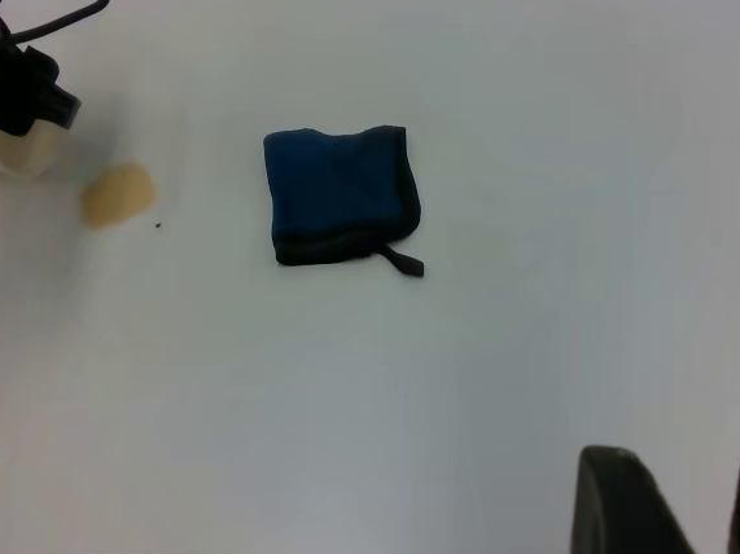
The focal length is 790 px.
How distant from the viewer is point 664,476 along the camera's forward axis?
0.457 m

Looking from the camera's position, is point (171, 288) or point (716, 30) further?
point (716, 30)

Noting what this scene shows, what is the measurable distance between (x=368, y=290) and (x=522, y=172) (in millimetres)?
155

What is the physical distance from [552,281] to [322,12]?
0.343 m

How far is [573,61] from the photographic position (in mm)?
661

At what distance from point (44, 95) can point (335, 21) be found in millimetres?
273

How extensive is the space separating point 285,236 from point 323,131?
117 millimetres

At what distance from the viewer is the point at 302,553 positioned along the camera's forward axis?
44.7 cm

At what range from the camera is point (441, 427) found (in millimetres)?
483

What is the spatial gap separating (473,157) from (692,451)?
0.869 feet

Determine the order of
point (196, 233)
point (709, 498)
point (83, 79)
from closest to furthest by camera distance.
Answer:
1. point (709, 498)
2. point (196, 233)
3. point (83, 79)

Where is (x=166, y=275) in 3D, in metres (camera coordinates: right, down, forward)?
(-0.145, -0.001, 0.562)

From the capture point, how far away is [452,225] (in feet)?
1.873

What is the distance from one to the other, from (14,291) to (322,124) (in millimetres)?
261

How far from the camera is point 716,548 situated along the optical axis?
0.434 metres

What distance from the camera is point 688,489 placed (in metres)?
0.452

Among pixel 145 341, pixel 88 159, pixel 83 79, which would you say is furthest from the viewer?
pixel 83 79

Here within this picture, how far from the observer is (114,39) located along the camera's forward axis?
0.708 metres

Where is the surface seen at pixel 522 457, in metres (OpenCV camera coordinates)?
(0.091, 0.108, 0.469)

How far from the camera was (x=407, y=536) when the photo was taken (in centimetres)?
44.8

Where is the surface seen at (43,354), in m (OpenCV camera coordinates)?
(-0.218, 0.052, 0.531)

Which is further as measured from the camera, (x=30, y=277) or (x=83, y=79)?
(x=83, y=79)

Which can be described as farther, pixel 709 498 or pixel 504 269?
pixel 504 269
